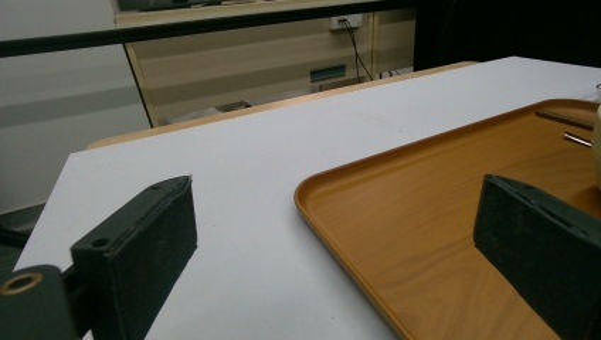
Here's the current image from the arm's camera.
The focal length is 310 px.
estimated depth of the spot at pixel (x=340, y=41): 1528 millimetres.
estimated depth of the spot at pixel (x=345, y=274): 186 millimetres.
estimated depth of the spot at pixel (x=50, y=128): 1148 millimetres.
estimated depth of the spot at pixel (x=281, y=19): 1075 millimetres.
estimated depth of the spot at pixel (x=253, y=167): 307 millimetres.
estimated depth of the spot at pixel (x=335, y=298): 172 millimetres.
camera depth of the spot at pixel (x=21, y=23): 1017 millimetres.
